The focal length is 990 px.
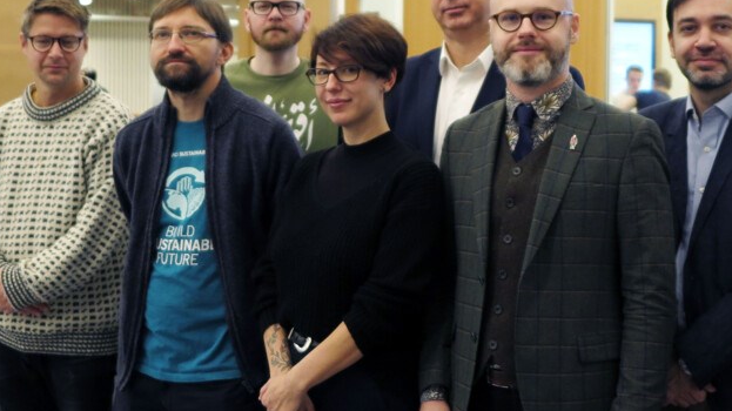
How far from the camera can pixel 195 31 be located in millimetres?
2263

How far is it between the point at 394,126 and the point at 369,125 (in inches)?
18.7

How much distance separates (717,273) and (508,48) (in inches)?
22.7

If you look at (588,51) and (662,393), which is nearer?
(662,393)

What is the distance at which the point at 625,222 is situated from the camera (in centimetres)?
170

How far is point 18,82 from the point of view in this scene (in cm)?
1066

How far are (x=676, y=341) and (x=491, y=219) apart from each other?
16.4 inches

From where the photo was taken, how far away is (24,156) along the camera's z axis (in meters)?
2.59

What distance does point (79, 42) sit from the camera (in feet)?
8.53

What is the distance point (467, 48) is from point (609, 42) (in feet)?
19.4

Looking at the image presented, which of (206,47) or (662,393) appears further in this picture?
(206,47)

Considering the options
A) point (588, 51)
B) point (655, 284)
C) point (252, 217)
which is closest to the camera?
point (655, 284)

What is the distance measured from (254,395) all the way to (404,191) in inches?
26.5

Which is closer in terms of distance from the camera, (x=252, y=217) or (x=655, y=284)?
(x=655, y=284)

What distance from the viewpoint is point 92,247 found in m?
2.49

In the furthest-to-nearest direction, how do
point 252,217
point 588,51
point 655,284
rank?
point 588,51, point 252,217, point 655,284

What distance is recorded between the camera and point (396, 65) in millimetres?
1998

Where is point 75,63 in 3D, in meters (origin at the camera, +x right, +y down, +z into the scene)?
(-0.74, -0.37, 2.57)

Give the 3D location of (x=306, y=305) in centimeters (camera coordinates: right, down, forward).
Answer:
(-11, 19, 195)

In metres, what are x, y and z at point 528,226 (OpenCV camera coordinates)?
(0.29, 0.04, 1.75)

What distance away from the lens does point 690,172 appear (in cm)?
191

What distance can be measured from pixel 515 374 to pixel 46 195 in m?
1.37

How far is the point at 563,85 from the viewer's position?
179cm
